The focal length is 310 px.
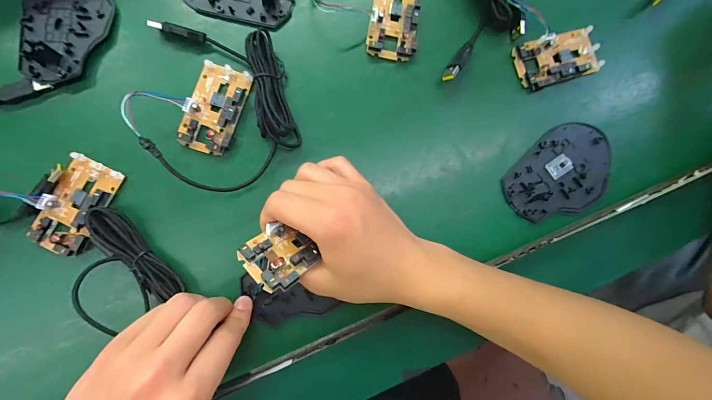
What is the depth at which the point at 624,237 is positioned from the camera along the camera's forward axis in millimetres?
276

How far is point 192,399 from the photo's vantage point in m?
0.18

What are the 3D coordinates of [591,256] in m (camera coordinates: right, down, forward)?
(0.208, 0.050, 0.273)

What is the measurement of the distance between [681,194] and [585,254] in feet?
0.37

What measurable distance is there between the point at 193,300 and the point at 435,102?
0.26 metres

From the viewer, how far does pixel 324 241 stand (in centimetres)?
20.2

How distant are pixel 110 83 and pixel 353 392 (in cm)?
34.3

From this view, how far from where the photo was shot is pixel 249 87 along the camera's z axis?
0.28 meters

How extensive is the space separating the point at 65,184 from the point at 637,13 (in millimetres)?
573

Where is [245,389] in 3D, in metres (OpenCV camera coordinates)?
(-0.091, 0.157, 0.255)

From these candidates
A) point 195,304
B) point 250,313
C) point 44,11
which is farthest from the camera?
point 44,11

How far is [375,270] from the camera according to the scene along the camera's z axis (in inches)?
8.41

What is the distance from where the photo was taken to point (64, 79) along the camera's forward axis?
267 millimetres

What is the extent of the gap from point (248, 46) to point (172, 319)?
0.734 ft

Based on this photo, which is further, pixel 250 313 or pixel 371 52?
pixel 371 52

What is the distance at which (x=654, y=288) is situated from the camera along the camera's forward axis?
1.470 feet

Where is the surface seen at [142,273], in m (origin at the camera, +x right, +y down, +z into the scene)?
(-0.168, 0.058, 0.244)

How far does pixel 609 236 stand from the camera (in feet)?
0.91

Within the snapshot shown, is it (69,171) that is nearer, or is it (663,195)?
(69,171)

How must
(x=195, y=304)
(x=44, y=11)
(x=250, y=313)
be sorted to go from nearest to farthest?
(x=195, y=304), (x=250, y=313), (x=44, y=11)

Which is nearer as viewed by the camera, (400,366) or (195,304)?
(195,304)

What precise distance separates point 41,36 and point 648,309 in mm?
795

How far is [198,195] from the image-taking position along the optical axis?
26.8 centimetres
